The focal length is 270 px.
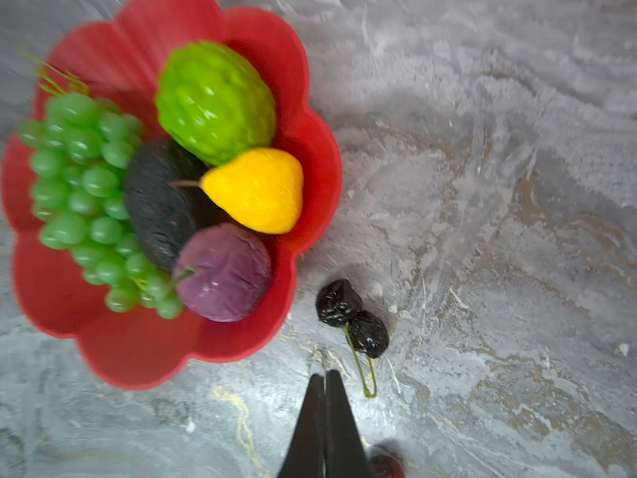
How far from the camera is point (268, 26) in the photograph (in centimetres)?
16.9

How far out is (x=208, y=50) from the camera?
0.498 ft

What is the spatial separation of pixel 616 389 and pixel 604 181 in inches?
4.90

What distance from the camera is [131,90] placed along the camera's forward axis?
0.729 ft

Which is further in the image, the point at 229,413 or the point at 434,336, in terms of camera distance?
the point at 229,413

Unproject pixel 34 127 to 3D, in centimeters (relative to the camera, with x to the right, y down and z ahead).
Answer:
(-20.0, -7.4, 18.8)

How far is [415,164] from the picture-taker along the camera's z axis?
0.197 meters

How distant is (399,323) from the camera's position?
7.58 inches

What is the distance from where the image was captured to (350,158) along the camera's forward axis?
20.6 centimetres

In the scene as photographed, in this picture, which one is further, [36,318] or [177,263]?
[36,318]

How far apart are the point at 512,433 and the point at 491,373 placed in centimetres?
3.7

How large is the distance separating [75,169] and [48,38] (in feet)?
0.652

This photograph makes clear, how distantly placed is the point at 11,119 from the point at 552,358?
51.3 cm

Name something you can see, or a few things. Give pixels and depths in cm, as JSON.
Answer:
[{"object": "tiny black berries", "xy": [350, 317], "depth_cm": 18.1}]

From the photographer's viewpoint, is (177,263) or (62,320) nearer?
(177,263)

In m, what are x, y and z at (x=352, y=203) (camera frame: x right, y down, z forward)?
(0.026, -0.026, 0.204)

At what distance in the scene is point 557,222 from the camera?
0.178m

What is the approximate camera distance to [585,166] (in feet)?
0.581
